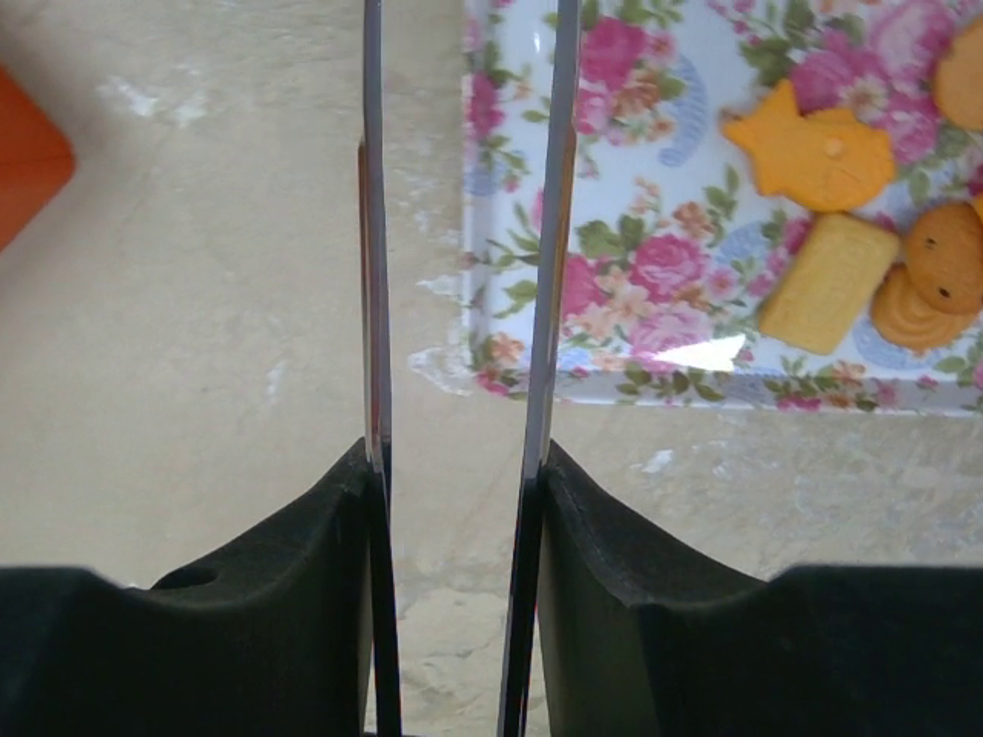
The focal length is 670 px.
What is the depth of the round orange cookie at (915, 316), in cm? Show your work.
Actual size ≈ 3.6 cm
Endpoints: (877, 292), (952, 340)
Size in the image = √((952 - 877)² + (340 - 292)²) = 89 px
Distance = focal length × actual size / size in the image = 670 × 3.6 / 89 = 27.1 cm
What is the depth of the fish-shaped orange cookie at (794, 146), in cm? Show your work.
Actual size ≈ 5.8 cm
Endpoints: (738, 119), (881, 189)
Size in the image = √((881 - 738)² + (189 - 119)²) = 159 px
Distance = focal length × actual size / size in the image = 670 × 5.8 / 159 = 24.4 cm
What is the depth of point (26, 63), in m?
0.270
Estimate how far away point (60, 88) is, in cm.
27.3
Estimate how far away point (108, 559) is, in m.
0.369
